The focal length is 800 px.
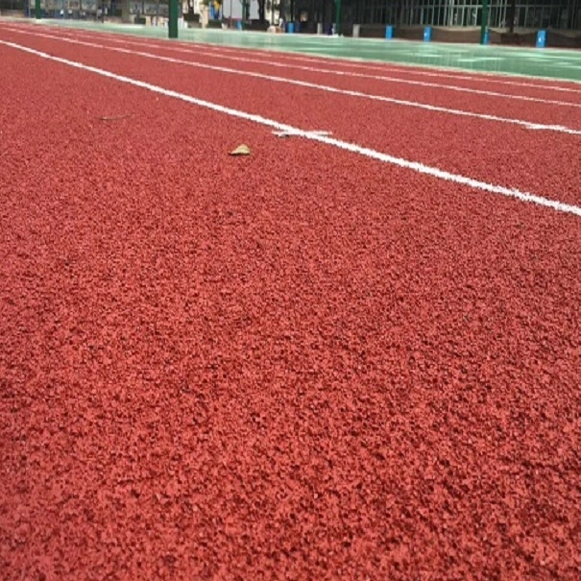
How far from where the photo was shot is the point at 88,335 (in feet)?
6.75

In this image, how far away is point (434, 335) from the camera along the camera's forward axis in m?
2.15

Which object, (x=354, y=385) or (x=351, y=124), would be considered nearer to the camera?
(x=354, y=385)

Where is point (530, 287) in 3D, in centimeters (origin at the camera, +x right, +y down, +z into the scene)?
(75, -1, 254)

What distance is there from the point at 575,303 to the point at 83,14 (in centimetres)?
7419

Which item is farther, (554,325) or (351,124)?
(351,124)

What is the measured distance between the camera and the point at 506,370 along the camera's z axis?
6.39 feet

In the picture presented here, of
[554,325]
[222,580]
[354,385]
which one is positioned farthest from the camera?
[554,325]

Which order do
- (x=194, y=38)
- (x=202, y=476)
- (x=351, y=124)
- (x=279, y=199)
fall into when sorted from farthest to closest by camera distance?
(x=194, y=38) > (x=351, y=124) > (x=279, y=199) > (x=202, y=476)

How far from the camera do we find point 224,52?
18775 mm

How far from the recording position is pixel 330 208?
3439 millimetres

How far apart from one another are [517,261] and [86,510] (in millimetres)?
1882

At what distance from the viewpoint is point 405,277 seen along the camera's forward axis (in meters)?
2.59

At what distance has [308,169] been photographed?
14.0 feet

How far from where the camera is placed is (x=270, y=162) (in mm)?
4452

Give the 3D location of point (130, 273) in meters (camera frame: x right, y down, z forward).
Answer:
(-0.51, -0.06, 2.52)

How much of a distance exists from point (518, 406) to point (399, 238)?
1.33 metres

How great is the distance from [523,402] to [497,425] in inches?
5.2

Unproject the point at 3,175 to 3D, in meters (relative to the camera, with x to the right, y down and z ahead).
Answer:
(-1.38, -0.55, 3.78)

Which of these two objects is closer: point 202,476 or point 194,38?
point 202,476

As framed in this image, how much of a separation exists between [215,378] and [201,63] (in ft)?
41.1

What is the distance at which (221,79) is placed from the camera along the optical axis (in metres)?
10.3

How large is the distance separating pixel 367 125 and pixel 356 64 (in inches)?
384
